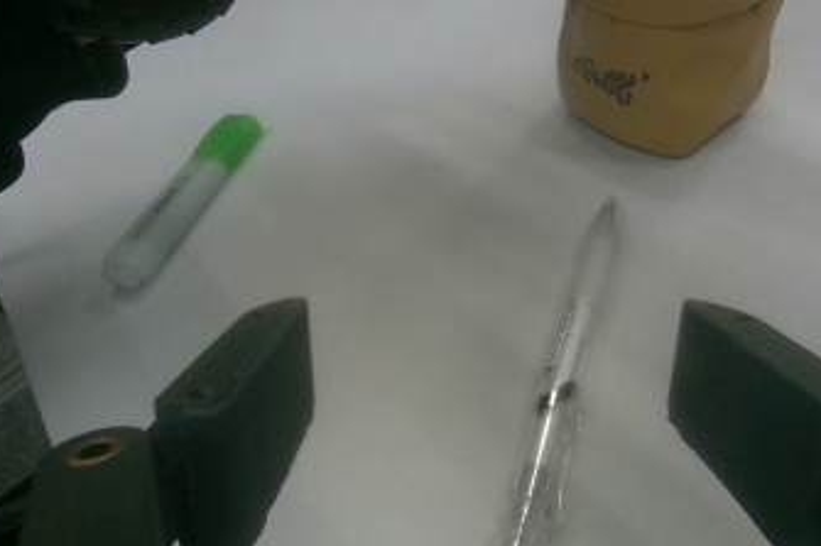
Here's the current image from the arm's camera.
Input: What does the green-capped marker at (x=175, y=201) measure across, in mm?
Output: 24 mm
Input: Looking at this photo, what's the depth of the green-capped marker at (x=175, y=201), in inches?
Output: 10.5 in
